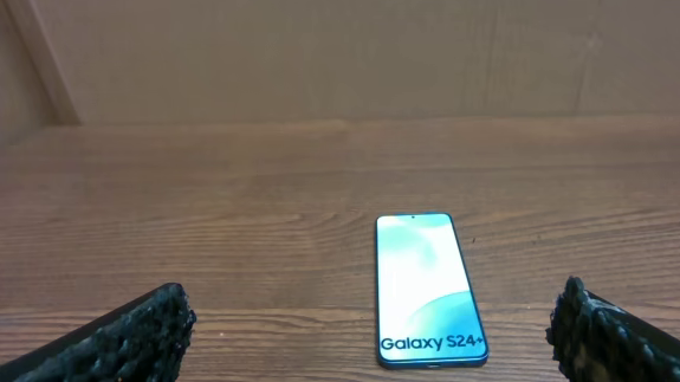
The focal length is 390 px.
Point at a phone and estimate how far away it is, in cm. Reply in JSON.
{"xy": [429, 332], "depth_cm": 26.7}
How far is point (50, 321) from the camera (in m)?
0.294
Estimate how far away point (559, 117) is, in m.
0.601
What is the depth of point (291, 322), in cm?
28.8
